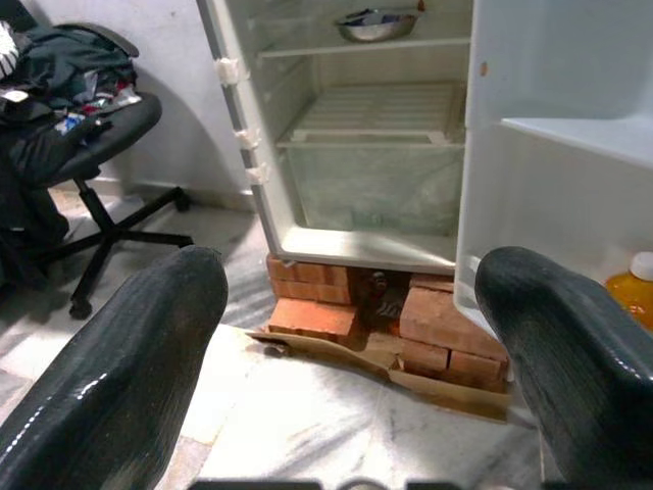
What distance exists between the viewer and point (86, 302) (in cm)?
121.4

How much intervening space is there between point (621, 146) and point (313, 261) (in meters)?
0.65

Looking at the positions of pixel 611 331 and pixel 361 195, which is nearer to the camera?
pixel 611 331

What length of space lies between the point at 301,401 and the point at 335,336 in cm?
16.4

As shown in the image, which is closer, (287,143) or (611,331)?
(611,331)

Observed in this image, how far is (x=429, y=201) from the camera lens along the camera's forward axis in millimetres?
863

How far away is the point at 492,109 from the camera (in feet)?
1.60

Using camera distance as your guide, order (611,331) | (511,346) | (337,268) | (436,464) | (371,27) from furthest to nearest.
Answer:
(337,268), (436,464), (371,27), (511,346), (611,331)

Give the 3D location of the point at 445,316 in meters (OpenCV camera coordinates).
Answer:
(0.228, 0.144, 0.808)

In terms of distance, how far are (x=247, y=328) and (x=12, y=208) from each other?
0.61 metres

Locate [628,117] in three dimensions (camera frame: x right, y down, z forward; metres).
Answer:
(0.312, -0.131, 0.426)

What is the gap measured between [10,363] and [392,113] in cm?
118.7

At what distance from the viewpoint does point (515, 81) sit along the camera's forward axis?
1.547 feet

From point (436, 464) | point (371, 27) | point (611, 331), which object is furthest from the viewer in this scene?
point (436, 464)

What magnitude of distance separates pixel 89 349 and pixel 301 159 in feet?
2.74

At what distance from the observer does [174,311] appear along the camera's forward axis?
0.07 m

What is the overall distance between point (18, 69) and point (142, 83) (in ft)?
1.19

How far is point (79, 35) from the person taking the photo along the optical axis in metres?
1.15

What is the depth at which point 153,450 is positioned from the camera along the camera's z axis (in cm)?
6.8

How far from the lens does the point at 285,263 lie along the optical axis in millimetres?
988

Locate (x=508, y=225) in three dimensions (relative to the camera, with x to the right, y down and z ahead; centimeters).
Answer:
(24.5, -2.5, 56.1)

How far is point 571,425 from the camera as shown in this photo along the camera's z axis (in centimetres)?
6.8

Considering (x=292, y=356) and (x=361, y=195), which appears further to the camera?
(x=292, y=356)
